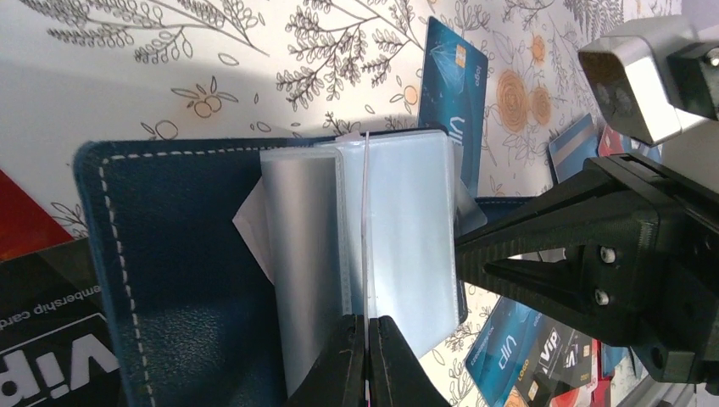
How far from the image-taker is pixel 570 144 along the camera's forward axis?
0.917 ft

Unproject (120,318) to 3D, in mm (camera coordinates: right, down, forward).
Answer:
(-63, 31, 96)

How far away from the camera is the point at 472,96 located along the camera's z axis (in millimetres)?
204

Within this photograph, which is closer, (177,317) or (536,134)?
(177,317)

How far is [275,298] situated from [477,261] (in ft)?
0.312

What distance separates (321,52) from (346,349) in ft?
0.364

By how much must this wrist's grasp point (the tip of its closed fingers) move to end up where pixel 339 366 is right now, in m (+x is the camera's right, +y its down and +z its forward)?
(-0.006, -0.005, -0.030)

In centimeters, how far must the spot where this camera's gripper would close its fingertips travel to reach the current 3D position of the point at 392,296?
4.9

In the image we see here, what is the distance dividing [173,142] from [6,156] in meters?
0.036

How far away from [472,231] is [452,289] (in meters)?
0.032

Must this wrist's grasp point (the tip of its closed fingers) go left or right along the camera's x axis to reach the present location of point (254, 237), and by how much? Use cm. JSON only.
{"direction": "left", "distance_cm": 3.7}

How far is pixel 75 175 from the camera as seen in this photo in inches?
3.64

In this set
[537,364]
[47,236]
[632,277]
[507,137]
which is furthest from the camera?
[537,364]

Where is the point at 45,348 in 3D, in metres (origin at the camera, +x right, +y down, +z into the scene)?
(-0.075, 0.035, 0.087)

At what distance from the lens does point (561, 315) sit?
0.164 metres

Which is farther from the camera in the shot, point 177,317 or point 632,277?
point 632,277

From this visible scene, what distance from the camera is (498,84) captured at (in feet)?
0.727

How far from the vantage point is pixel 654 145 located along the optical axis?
13.9 cm

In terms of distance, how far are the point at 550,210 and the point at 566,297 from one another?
41mm

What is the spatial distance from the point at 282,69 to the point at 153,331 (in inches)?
3.66

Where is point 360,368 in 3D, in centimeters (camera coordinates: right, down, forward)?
(0.0, 3.2, 7.0)

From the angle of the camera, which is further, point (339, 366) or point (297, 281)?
point (297, 281)

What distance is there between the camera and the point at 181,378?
10.6 centimetres

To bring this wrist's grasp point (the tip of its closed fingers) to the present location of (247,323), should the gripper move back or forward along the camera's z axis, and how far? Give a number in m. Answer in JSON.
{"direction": "forward", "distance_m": 0.025}

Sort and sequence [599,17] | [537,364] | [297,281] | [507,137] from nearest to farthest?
[297,281]
[507,137]
[537,364]
[599,17]

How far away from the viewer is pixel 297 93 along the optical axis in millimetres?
134

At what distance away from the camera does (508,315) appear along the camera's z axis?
0.227 meters
